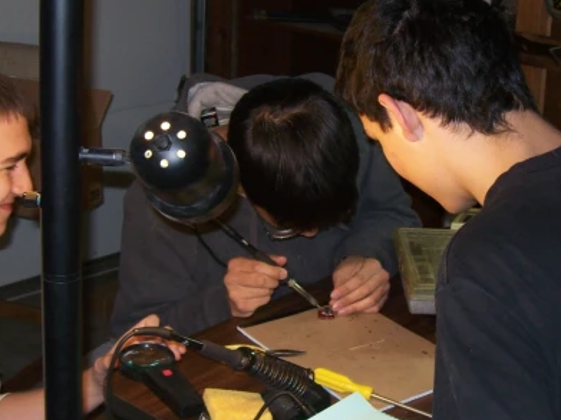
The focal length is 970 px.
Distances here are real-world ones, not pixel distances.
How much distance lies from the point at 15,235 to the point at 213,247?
172 centimetres

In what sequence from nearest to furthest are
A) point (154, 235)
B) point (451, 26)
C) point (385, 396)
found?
point (451, 26)
point (385, 396)
point (154, 235)

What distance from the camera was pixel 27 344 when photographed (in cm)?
325

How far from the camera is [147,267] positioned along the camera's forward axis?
186cm

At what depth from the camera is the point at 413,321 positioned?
1678 millimetres

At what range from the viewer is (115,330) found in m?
1.87

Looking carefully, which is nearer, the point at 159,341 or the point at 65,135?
the point at 65,135

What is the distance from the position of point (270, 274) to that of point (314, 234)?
15 centimetres

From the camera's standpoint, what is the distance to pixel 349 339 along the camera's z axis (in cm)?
159

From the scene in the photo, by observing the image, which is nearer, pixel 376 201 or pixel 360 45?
pixel 360 45

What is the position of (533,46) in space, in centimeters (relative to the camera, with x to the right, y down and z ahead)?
(78, -50, 298)

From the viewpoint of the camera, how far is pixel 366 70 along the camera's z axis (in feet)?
3.99

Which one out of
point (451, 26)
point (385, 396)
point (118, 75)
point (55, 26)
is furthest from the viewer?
point (118, 75)

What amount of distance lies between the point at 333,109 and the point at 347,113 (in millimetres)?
139

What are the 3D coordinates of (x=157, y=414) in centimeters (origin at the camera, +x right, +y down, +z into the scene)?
(-18, 29, 138)

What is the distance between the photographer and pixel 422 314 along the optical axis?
5.58ft

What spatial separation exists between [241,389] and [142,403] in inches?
5.8

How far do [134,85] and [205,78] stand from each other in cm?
152

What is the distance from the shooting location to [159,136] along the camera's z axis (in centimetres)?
84

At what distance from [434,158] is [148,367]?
565 mm

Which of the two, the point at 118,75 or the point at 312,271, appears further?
the point at 118,75

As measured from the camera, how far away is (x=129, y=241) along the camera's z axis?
6.13 ft

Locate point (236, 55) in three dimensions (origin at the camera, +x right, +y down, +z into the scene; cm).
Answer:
(-17, -59, 370)
